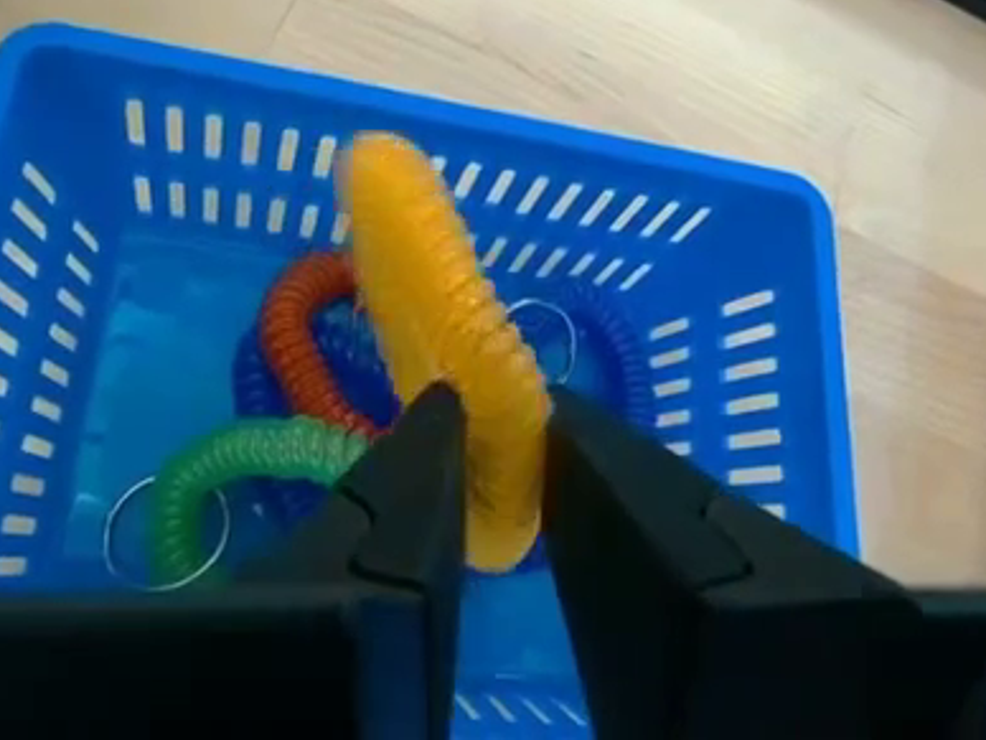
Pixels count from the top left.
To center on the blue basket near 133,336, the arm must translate left.
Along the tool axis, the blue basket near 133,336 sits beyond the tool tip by 0.064 m.
